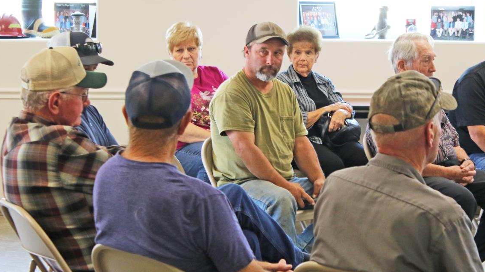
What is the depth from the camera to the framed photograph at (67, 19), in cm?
614.1
